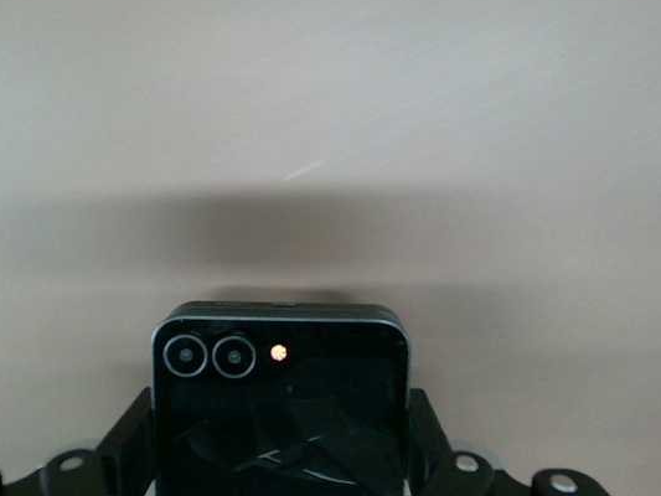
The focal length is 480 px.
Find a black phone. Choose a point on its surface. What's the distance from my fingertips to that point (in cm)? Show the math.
Where the fingertips would meet: at (283, 406), depth ≈ 16.4 cm
Black phone: at (280, 399), depth ≈ 13.2 cm
Forward = object depth - fingertip depth = 13.2 - 16.4 = -3.2 cm
Right of the fingertips ≈ 0.1 cm
Down from the fingertips ≈ -1.4 cm
Total distance = √(forward² + right² + down²) = √((-3.2)² + 0.1² + (-1.4)²) = 3.5 cm
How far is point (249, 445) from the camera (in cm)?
13.4
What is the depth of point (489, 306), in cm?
18.5
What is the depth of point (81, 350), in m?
0.19
